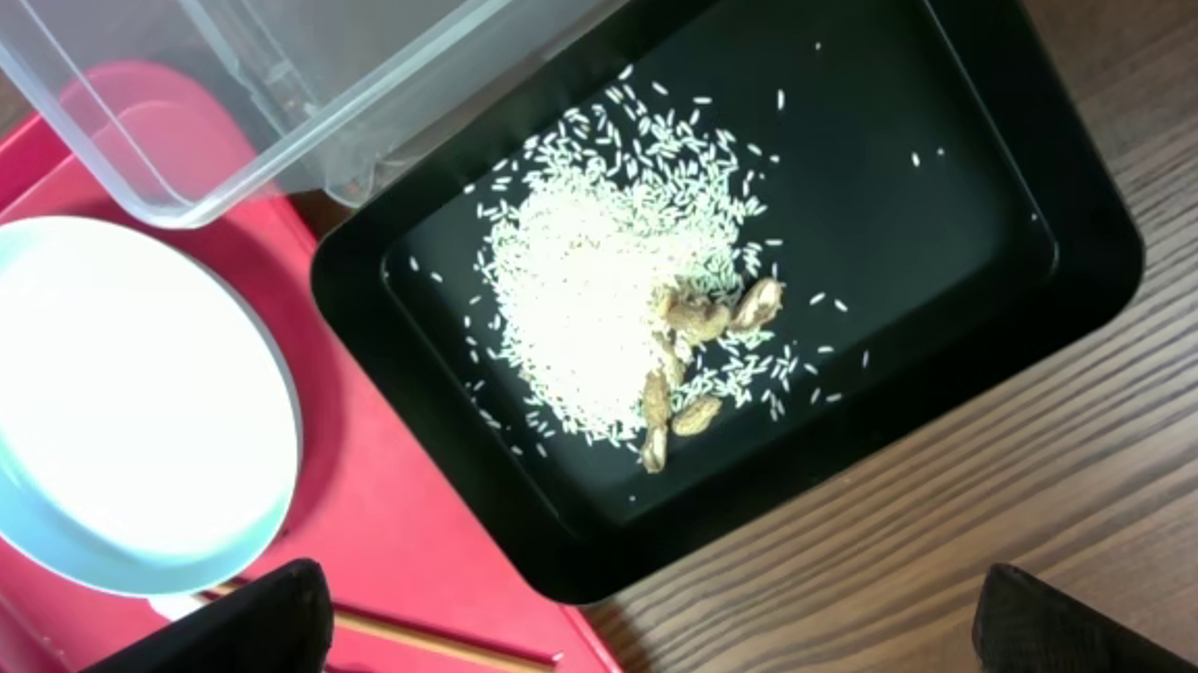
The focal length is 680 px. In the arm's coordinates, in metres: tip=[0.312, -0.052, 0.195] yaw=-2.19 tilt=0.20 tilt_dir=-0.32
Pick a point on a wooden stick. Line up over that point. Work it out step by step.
Wooden stick: at (540, 669)
Where the gripper would land: (681, 327)
Offset right in the image ≈ -0.070 m
Offset up in the image ≈ -0.186 m
Image right, in the arm's axes = (cos(yaw), sin(yaw)) = (cos(-2.19), sin(-2.19)) = (-0.580, -0.814)
Image up, in the arm's axes = (-sin(yaw), cos(yaw)) = (0.814, -0.580)
Move = offset right × image right + offset up × image up = -0.070 × (-0.580, -0.814) + (-0.186) × (0.814, -0.580) = (-0.111, 0.165) m
Target = tip + move = (0.312, -0.052) + (-0.111, 0.165) = (0.201, 0.113) m
Distance to move = √((-0.111)² + 0.165²) = 0.199 m
Lined up already (within 0.02 m)? 0.199 ≥ 0.02, so no
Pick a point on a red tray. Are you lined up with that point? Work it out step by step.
Red tray: at (416, 566)
Where the gripper would land: (681, 327)
Offset right in the image ≈ -0.131 m
Offset up in the image ≈ -0.129 m
Image right, in the arm's axes = (cos(yaw), sin(yaw)) = (cos(-2.19), sin(-2.19)) = (-0.580, -0.814)
Image up, in the arm's axes = (-sin(yaw), cos(yaw)) = (0.814, -0.580)
Move = offset right × image right + offset up × image up = -0.131 × (-0.580, -0.814) + (-0.129) × (0.814, -0.580) = (-0.029, 0.181) m
Target = tip + move = (0.312, -0.052) + (-0.029, 0.181) = (0.283, 0.129) m
Distance to move = √((-0.029)² + 0.181²) = 0.183 m
Lined up (within 0.02 m)? 0.183 ≥ 0.02, so no
